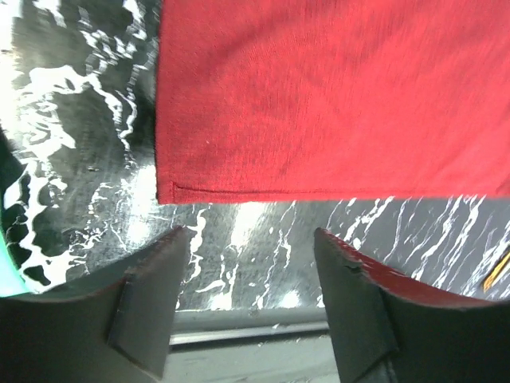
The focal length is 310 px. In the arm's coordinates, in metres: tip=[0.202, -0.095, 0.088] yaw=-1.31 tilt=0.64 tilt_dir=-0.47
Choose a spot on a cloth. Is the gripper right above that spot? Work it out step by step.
Cloth: at (289, 100)
Spot straight below the gripper: (200, 179)
Offset right in the picture ≈ 0.068 m
Offset up in the picture ≈ 0.051 m
Picture right, in the arm's axes = (cos(yaw), sin(yaw)) = (cos(-1.31), sin(-1.31)) = (0.258, -0.966)
Picture up, in the arm's axes = (-sin(yaw), cos(yaw)) = (0.966, 0.258)
Move = offset right × picture right + offset up × picture up = 0.068 × (0.258, -0.966) + 0.051 × (0.966, 0.258) = (0.067, -0.053) m
Target = tip + move = (0.202, -0.095) + (0.067, -0.053) = (0.269, -0.148) m
Length of the move = √(0.067² + (-0.053)²) = 0.085 m
Lined up (within 0.02 m)? 0.085 ≥ 0.02, so no
